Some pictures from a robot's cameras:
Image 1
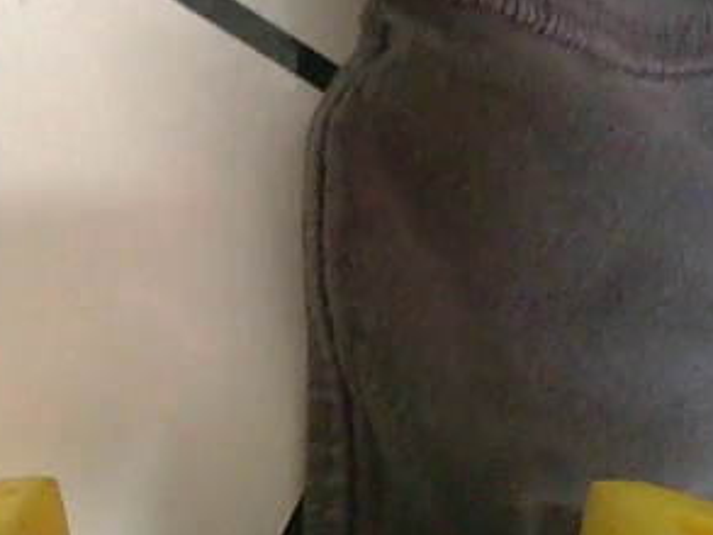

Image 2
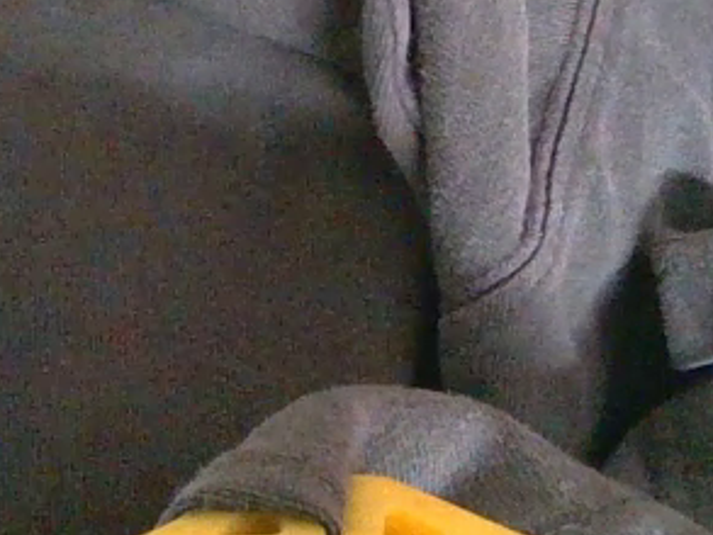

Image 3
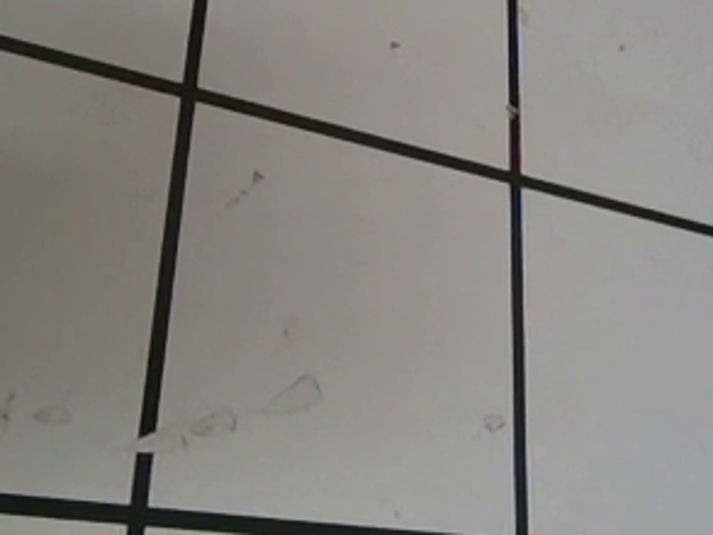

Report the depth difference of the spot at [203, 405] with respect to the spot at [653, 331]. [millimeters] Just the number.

-72

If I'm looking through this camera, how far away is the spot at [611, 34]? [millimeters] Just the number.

314

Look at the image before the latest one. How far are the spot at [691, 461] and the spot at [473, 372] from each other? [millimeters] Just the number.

38

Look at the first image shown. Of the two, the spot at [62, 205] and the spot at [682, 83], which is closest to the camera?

spot at [62, 205]

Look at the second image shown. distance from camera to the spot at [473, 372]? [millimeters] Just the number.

164

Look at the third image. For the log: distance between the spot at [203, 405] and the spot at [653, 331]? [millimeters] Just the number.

141

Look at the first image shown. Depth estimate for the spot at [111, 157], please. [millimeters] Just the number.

107

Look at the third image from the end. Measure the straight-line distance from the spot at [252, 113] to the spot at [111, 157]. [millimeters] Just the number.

17

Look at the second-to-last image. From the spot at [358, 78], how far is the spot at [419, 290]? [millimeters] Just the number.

38

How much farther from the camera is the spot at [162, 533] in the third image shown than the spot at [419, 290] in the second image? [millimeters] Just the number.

37

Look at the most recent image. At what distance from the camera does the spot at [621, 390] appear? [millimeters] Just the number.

278

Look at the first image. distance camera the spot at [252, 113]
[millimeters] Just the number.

112

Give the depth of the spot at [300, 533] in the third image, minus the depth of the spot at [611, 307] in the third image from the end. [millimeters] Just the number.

100

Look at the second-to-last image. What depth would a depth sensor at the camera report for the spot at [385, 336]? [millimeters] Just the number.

166

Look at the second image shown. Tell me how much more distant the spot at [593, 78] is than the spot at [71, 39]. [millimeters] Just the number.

36

